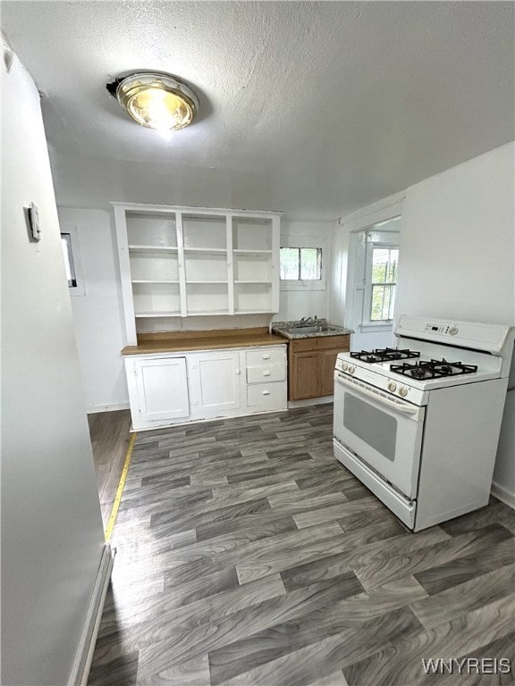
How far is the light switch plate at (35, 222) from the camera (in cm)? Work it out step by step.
Endpoints: (32, 202), (37, 242)
Real span ≈ 13.8 cm
Span in pixels = sqrt((37 - 32)^2 + (242 - 202)^2) = 40 px
Focal length ≈ 270 px
Distance from the camera = focal length * real span / span in pixels = 270 * 13.8 / 40 = 93.2 cm
